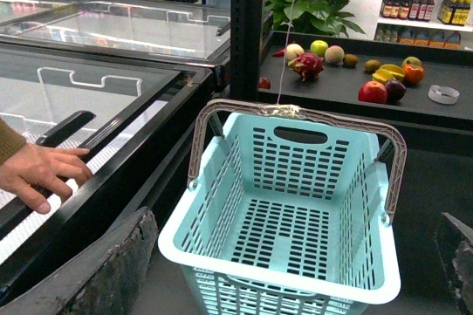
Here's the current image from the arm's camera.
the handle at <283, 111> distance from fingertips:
0.37 meters
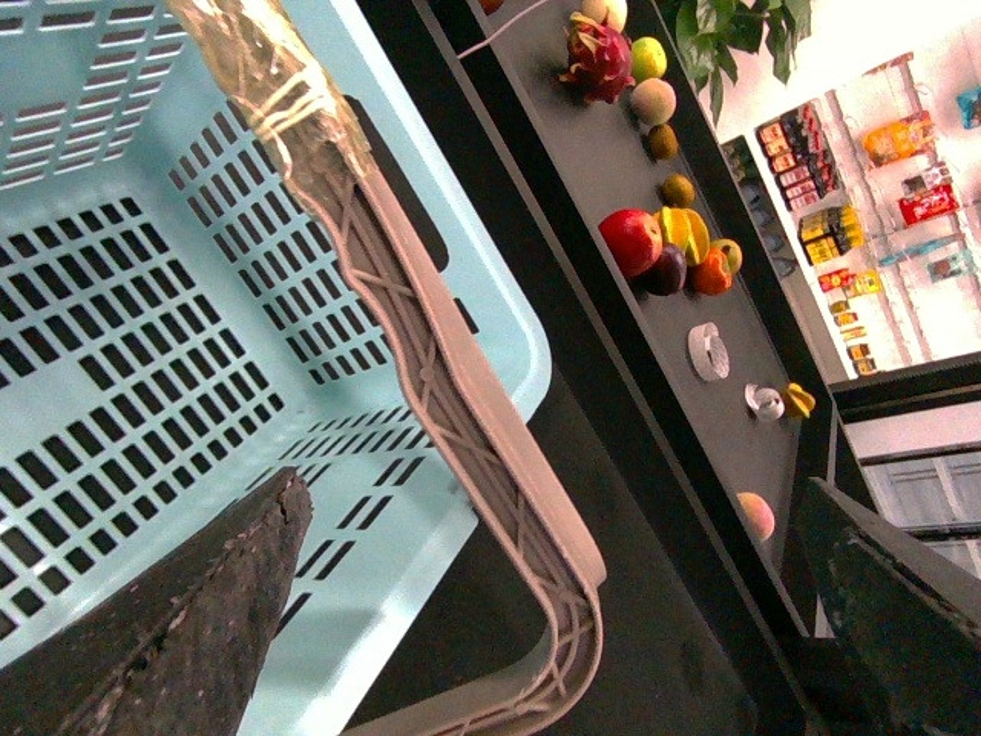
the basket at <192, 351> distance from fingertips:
0.36 meters
